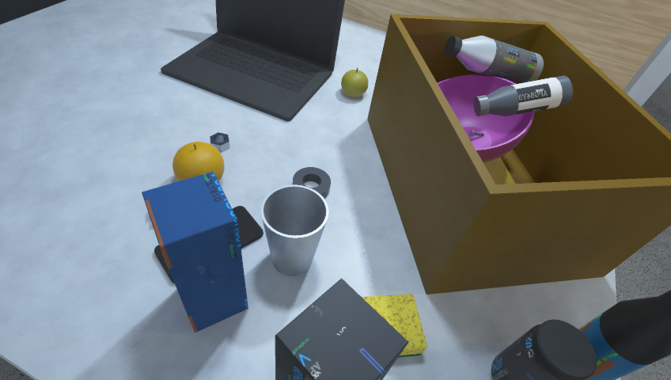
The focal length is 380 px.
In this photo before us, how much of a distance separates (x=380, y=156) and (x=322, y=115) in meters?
0.158

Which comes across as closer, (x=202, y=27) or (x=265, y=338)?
(x=265, y=338)

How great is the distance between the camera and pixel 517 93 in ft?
1.822

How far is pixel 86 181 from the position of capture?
608 millimetres

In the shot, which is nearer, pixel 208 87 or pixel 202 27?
pixel 208 87

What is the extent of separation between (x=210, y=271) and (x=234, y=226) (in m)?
0.068

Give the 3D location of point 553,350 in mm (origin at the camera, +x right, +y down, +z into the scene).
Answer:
(223, 164, 390)

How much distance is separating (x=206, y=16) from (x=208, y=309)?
855 mm

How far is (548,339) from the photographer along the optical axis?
0.398 metres

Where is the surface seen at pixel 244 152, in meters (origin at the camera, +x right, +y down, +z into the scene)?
(-0.165, -0.068, 0.694)

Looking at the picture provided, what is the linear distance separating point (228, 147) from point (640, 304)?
618 millimetres

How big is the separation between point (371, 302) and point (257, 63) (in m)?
0.615

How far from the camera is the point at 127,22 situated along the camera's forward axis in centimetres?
95.0

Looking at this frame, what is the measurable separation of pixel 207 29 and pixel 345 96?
0.422 metres

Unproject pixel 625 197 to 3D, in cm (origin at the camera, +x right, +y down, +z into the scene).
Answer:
(32.6, 0.8, 42.9)

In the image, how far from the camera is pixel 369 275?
1.823 feet

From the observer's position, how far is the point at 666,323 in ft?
1.176

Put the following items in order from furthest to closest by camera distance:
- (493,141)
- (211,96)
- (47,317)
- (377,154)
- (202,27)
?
(202,27) > (211,96) > (377,154) > (493,141) > (47,317)

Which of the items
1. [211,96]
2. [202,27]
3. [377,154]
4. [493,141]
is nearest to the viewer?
[493,141]

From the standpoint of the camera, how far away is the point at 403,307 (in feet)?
1.634

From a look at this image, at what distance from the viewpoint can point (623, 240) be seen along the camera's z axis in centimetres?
51.2

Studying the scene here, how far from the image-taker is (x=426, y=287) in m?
0.544
